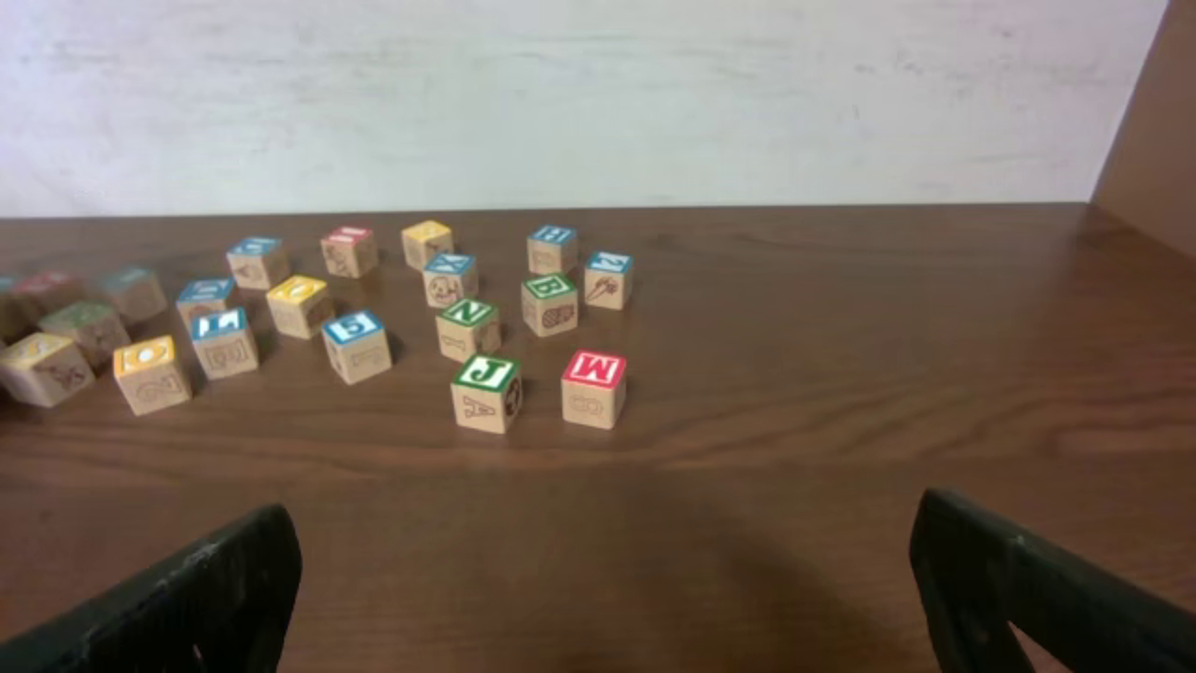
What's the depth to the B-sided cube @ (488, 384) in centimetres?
The camera is 32.7 centimetres from the B-sided cube @ (488, 384).
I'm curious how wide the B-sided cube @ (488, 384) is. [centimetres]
roughly 4.1 centimetres
